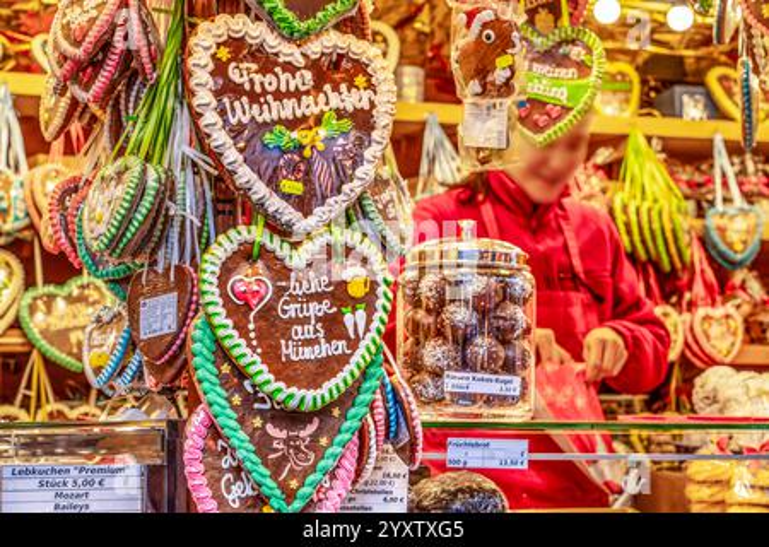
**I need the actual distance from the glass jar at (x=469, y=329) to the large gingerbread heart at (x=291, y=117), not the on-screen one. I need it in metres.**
0.52 m.

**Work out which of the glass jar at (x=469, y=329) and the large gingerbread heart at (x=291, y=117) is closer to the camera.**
The large gingerbread heart.

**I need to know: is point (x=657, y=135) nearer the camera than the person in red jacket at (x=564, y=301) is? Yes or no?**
No.

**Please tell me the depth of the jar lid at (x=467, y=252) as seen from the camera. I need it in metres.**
2.73 m.

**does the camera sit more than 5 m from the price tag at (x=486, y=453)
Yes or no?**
No.

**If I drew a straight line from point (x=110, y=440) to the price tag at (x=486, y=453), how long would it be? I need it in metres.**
0.53 m.

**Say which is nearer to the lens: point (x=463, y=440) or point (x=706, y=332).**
Point (x=463, y=440).

